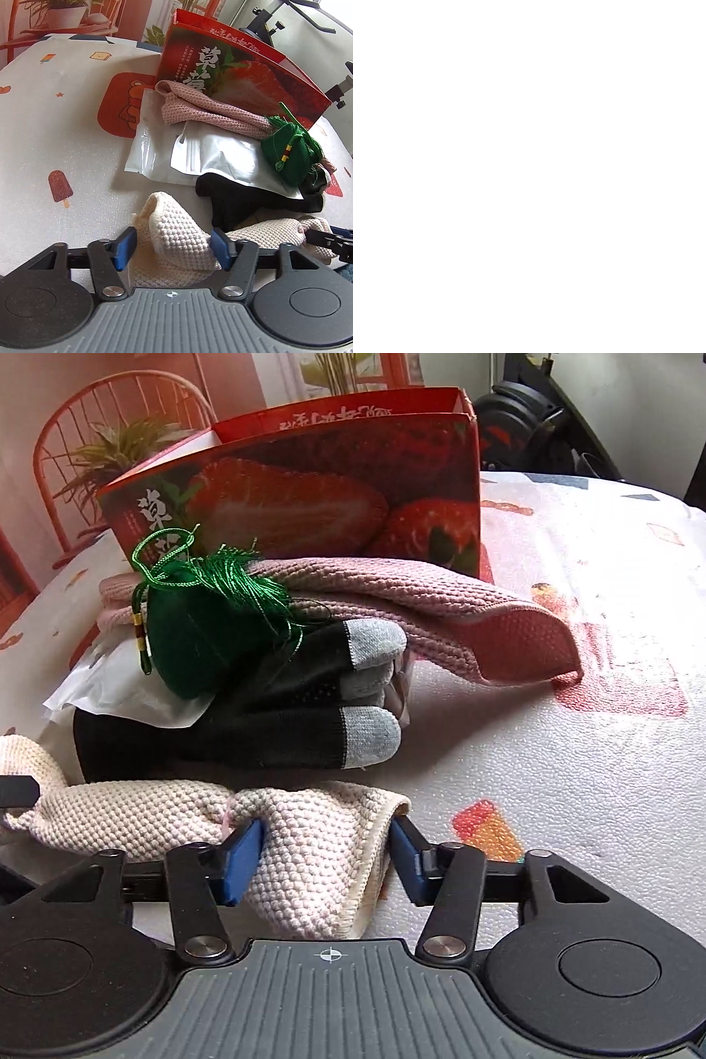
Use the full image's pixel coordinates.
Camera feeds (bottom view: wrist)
Question: distance from the green tasselled pouch seen at 188,640 to the open red strawberry box seen at 318,498 (m)?
Answer: 0.144 m.

Question: Need to know the nearer one: the white patterned table seen at 616,733 or the open red strawberry box seen at 318,498.
Answer: The white patterned table.

Question: From where this photo was taken, how far away is the cream knitted cloth seen at 154,815 (m)?
Answer: 0.148 m.

Question: Need to know the nearer one: the potted plant seen at 116,450 or the pink knitted cloth seen at 426,608.
Answer: The pink knitted cloth.

Question: Please determine whether the green tasselled pouch seen at 188,640 is closer to the camera than the spot at 468,877. Reply YES or NO.
Answer: NO.

Question: How far is the pink knitted cloth seen at 426,608 located from the potted plant seen at 116,450 (m)?
Answer: 0.841 m.

Question: how far past the spot at 425,832 is the spot at 619,700, depth-wise
In m, please.
Answer: 0.027 m.

Question: What's the range from the camera to the spot at 491,548 (m)?
Answer: 0.317 m.

